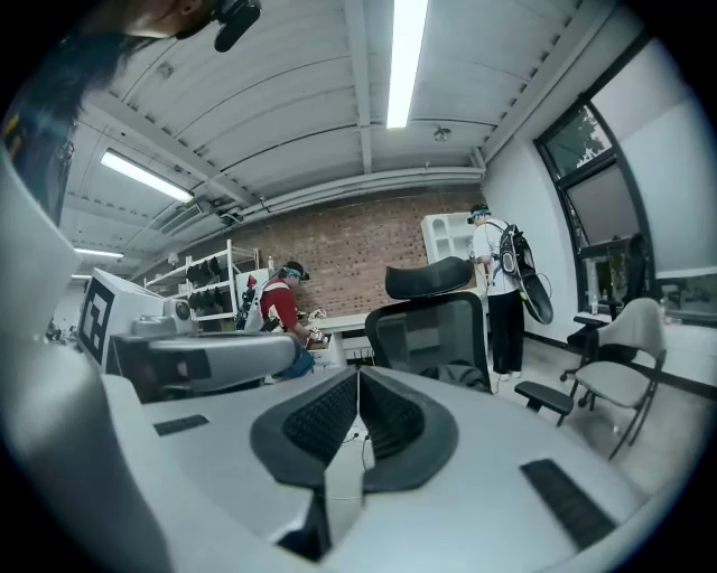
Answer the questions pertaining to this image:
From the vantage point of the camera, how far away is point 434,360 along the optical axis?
599mm

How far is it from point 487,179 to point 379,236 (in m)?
1.964

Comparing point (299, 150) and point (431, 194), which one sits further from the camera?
point (431, 194)

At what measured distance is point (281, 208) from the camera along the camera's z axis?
7.349 feet

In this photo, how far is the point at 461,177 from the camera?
195.1cm

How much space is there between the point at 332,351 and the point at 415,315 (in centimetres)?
136.2

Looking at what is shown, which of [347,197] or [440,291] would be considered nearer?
[440,291]

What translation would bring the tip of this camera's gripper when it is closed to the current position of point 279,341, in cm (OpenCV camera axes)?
(-4.8, -1.1, 0.3)

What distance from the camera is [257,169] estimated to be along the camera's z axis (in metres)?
1.798

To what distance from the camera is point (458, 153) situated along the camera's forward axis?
1944mm

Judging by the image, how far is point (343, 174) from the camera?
228.7 centimetres

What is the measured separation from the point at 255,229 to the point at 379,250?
2062mm

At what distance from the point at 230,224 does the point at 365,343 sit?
115.57 inches

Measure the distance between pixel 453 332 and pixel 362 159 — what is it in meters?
2.388

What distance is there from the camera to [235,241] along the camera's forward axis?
2.560 m

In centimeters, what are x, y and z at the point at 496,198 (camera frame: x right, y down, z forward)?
(205.6, -124.5, 191.9)

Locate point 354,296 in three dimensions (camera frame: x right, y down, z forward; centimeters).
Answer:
(-3.9, 18.5, 237.3)

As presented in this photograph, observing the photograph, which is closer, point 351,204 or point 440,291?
point 440,291

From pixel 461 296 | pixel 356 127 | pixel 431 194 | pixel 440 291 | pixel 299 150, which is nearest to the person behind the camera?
pixel 440 291

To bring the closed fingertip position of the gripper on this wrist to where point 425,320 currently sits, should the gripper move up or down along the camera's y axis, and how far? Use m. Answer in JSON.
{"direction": "down", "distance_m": 0.100}

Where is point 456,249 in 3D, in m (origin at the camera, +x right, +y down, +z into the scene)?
(1.340, -0.459, 2.072)

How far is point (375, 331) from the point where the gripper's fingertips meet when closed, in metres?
0.540

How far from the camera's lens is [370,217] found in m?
2.367

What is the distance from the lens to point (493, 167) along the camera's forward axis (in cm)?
176.5

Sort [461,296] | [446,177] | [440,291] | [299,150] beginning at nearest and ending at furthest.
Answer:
[440,291] < [461,296] < [299,150] < [446,177]

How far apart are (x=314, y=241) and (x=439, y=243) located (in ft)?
5.730

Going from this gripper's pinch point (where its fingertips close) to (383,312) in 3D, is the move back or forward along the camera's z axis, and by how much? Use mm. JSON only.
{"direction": "forward", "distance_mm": 544}
